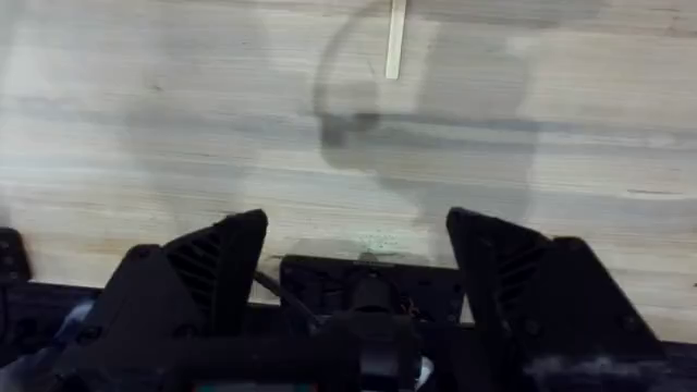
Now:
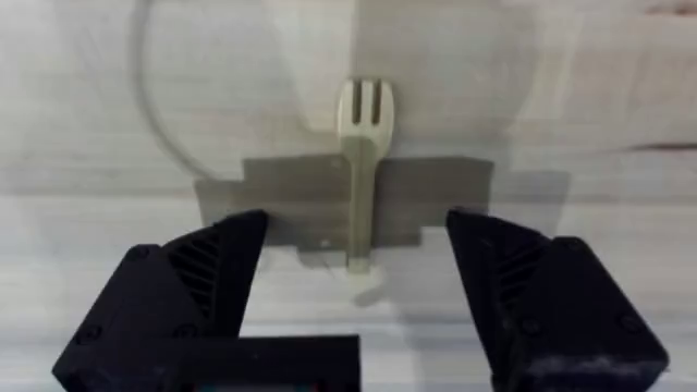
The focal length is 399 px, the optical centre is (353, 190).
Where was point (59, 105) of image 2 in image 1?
out of view
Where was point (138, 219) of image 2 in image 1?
[262, 24]
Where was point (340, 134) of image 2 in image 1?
out of view
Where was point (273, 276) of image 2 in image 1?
[337, 75]
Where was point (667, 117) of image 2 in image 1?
out of view
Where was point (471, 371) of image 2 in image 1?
[465, 175]
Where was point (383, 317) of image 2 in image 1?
[406, 117]
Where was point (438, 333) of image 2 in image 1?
[442, 135]
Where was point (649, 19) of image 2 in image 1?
out of view
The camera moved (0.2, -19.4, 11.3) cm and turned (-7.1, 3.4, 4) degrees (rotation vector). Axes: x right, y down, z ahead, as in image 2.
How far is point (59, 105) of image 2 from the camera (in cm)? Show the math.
Same point in image 1: out of view, so can't triangulate
Depth ≈ 17.7 cm
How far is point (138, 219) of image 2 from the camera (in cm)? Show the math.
Same point in image 1: (262, 24)
Lens distortion: small
With the camera's turn undone = (262, 24) rotated by (7.1, -3.4, -4) degrees = (216, -33)
Parallax in y = -33 − 219 = -252 px
Pixels from centre = -33 − 190 = -223 px
Depth = (focal length × move down − pixels from centre × move ahead) ÷ parallax = (399 × (-19.4) − (-223) × 11.3) ÷ (-252) = (-7740.6 − (-2519.9)) ÷ (-252) = -5220.7 ÷ (-252) = 20.7 cm
